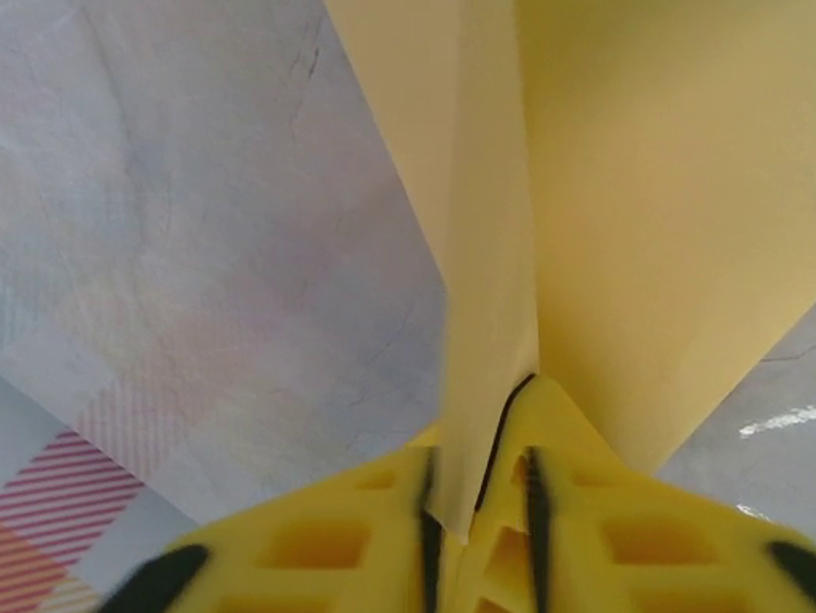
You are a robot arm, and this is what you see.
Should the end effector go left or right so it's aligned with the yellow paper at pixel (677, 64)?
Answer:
right
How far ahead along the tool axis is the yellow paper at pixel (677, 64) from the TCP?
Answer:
1.7 in
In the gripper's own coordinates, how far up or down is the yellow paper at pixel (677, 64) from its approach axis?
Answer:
2.1 in up
